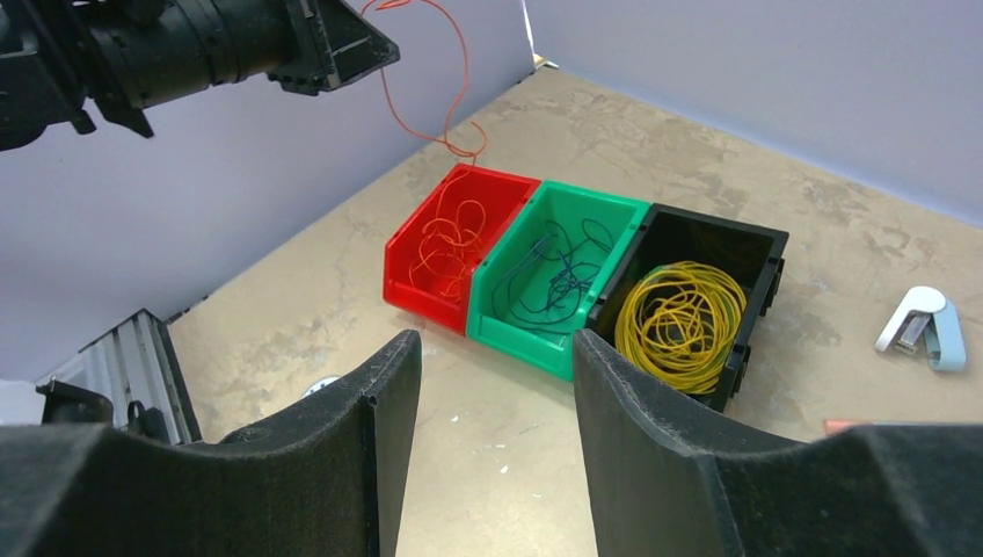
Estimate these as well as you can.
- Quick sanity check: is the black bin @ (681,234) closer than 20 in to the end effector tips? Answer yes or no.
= yes
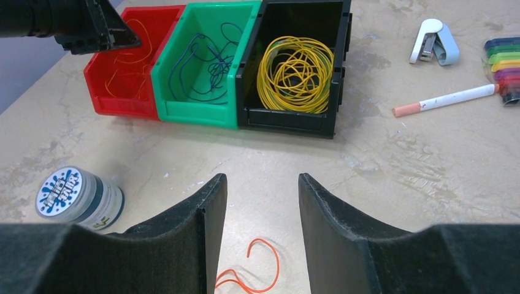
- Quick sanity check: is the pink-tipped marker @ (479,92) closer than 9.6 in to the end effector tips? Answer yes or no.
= no
